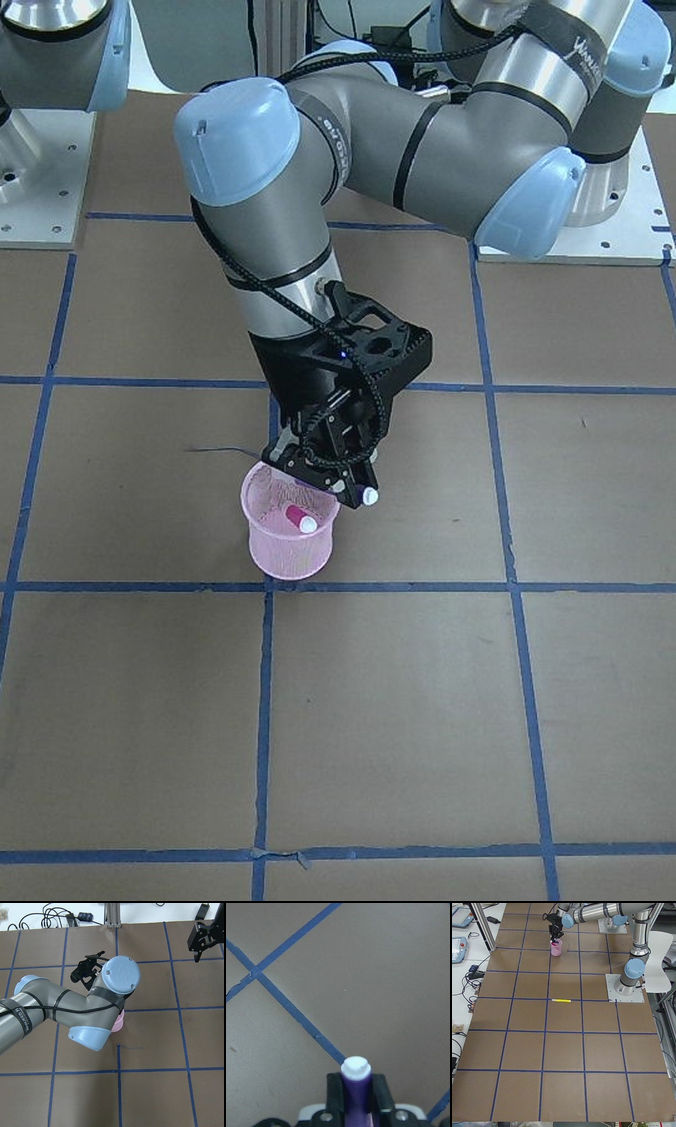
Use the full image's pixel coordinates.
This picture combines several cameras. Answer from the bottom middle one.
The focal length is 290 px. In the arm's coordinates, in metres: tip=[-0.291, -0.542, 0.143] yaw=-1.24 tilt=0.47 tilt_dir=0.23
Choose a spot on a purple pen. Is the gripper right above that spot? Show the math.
Purple pen: pixel (356, 1098)
Where the gripper would land: (355, 1091)
Offset right in the image ≈ -0.002 m
Offset up in the image ≈ -0.003 m
Image right, in the arm's axes = (cos(yaw), sin(yaw)) = (cos(-1.24), sin(-1.24)) = (0.325, -0.946)
Image up, in the arm's axes = (-sin(yaw), cos(yaw)) = (0.946, 0.325)
Move = offset right × image right + offset up × image up = -0.002 × (0.325, -0.946) + (-0.003) × (0.946, 0.325) = (-0.003, 0.001) m
New position = tip + move = (-0.291, -0.542) + (-0.003, 0.001) = (-0.294, -0.541) m
Distance to move = √((-0.003)² + 0.001²) = 0.003 m
Lined up (within 0.02 m)? 0.003 < 0.02, so yes
